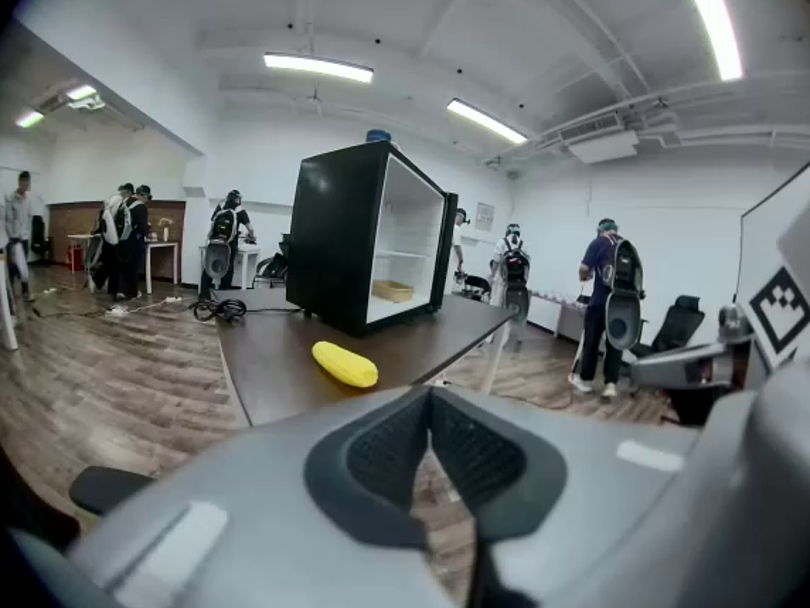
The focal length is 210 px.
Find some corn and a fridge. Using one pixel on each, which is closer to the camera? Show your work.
Corn: pixel (351, 369), depth ≈ 33.9 cm
Fridge: pixel (370, 226), depth ≈ 48.8 cm
Comparison: 33.9 < 48.8
Answer: corn
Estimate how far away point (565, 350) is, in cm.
277.8
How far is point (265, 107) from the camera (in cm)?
248.5
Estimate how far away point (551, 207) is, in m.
3.826
